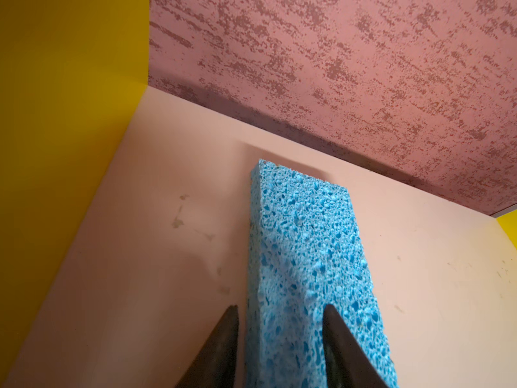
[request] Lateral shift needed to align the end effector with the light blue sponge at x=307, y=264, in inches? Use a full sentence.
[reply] The sideways correction needed to align the end effector with the light blue sponge at x=307, y=264 is 0.6 in right.
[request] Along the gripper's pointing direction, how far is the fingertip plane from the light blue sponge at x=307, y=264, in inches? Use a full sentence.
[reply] Ignoring sideways offset, the light blue sponge at x=307, y=264 is ahead of the fingertips along the gripper's pointing direction by 1.0 in.
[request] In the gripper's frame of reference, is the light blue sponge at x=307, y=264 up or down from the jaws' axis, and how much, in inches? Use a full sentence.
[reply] From the hand camera's perspective, the light blue sponge at x=307, y=264 is offset from the gripper centerline by 0.2 in up.
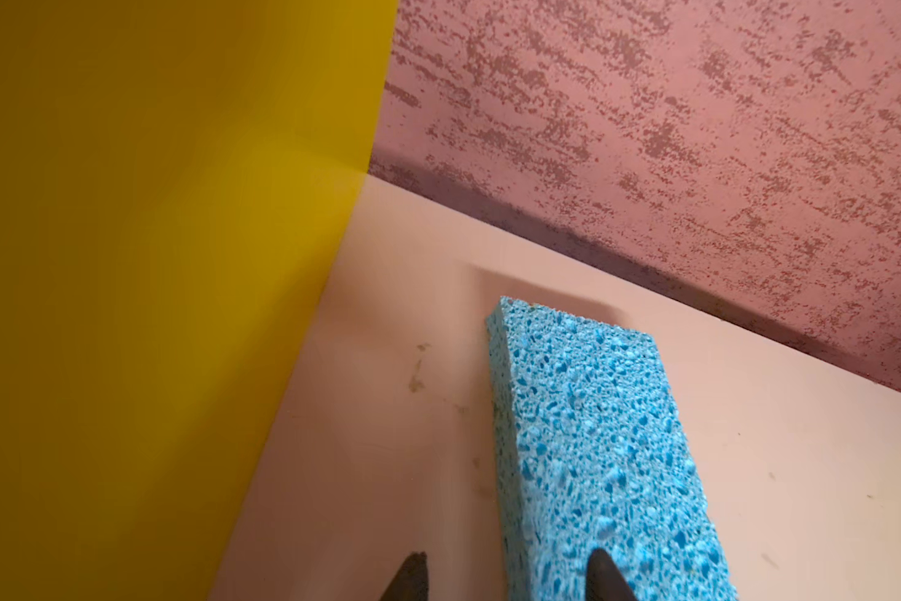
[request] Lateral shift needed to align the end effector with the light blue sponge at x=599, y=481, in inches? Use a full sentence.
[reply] The sideways correction needed to align the end effector with the light blue sponge at x=599, y=481 is 1.2 in right.
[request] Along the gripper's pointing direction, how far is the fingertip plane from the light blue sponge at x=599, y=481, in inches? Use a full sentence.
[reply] Ignoring sideways offset, the light blue sponge at x=599, y=481 is ahead of the fingertips along the gripper's pointing direction by 1.4 in.
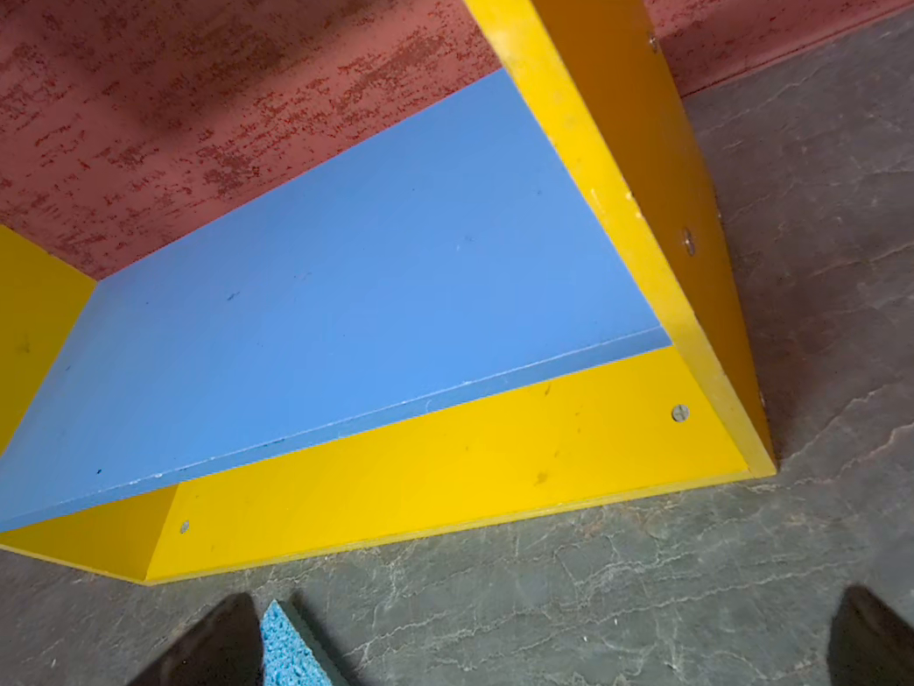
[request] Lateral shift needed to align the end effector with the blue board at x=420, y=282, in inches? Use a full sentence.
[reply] The sideways correction needed to align the end effector with the blue board at x=420, y=282 is 2.0 in left.
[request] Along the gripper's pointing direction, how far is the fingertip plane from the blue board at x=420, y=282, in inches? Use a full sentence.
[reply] Ignoring sideways offset, the blue board at x=420, y=282 is ahead of the fingertips along the gripper's pointing direction by 7.6 in.
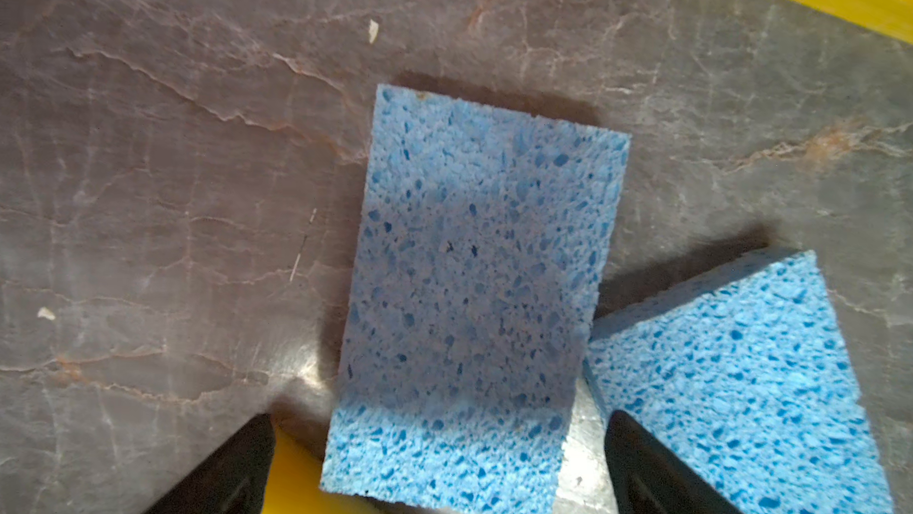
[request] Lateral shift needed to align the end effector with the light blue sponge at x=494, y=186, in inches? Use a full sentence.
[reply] The sideways correction needed to align the end effector with the light blue sponge at x=494, y=186 is 0.7 in right.
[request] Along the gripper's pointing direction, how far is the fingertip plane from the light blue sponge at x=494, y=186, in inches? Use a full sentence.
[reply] Ignoring sideways offset, the light blue sponge at x=494, y=186 is ahead of the fingertips along the gripper's pointing direction by 1.4 in.
